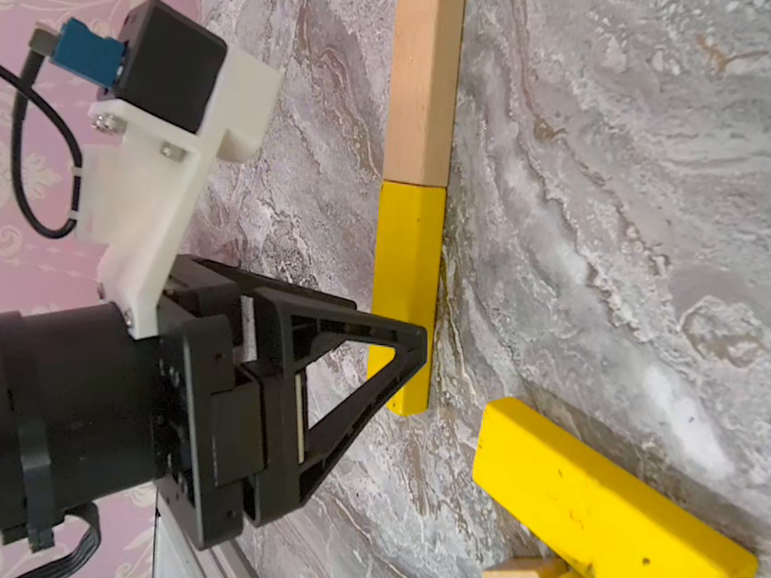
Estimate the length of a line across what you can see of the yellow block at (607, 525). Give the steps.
True size ≈ 3.2 cm
Opposite edges: (578, 570), (638, 480)
Size in pixels = √((638 - 578)² + (570 - 480)²) = 108 px
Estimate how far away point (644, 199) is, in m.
0.183
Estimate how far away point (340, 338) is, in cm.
21.2
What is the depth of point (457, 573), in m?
0.255
